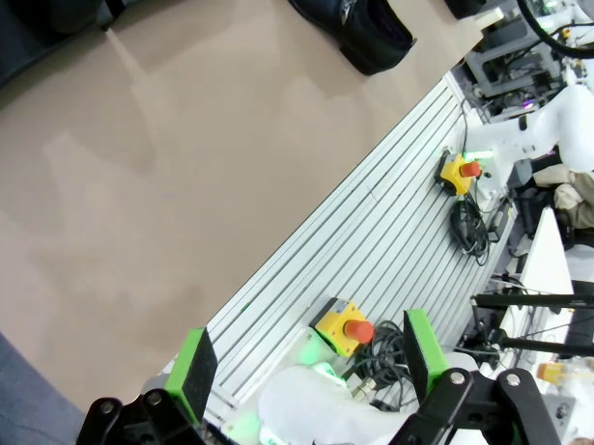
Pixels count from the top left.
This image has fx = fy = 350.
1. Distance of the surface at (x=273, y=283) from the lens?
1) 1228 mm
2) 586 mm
2
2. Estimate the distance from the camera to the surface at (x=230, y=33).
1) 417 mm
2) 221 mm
1
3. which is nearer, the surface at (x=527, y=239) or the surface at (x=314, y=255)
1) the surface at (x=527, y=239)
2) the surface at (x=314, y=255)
2
